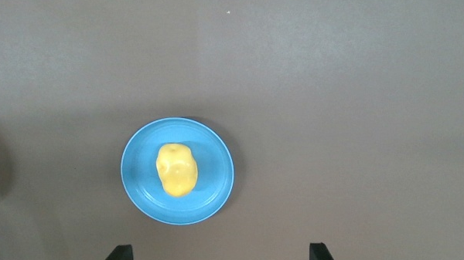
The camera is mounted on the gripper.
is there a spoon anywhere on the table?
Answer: no, there's no spoon in view.
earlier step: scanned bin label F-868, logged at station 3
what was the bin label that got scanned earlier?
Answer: F-868
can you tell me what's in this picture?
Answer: a yellow, potato-like object sits on a round blue dish on a plain grey-brown surface, with two dark gripper tips poking in at the bottom.
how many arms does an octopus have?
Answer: eight arms
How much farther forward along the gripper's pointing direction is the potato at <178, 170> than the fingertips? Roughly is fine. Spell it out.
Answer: thirteen inches
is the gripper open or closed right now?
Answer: it looks open, with the two dark tips at the bottom edge set well apart.
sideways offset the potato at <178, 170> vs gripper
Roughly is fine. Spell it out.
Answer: left: four inches
